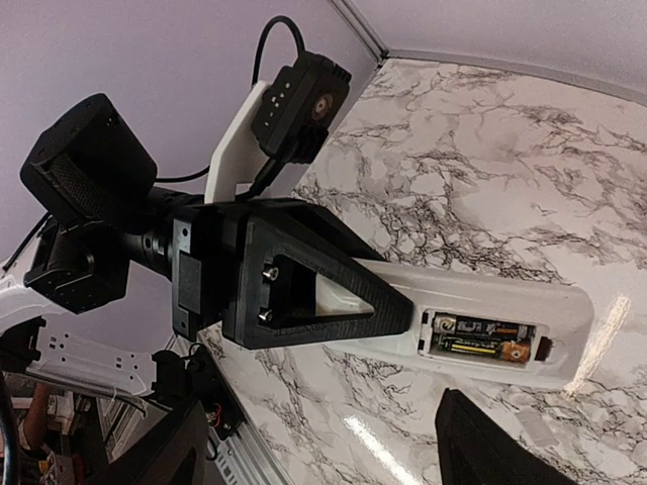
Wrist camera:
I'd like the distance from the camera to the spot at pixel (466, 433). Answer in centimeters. Roughly 7.3 centimeters
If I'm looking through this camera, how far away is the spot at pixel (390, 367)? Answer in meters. Roughly 0.410 meters
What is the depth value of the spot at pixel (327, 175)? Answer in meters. Roughly 0.638 meters
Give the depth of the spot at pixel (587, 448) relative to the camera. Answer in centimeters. Roughly 22.7 centimeters
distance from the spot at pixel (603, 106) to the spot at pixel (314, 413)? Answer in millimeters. Roughly 590 millimeters
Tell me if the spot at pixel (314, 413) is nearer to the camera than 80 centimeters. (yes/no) Yes
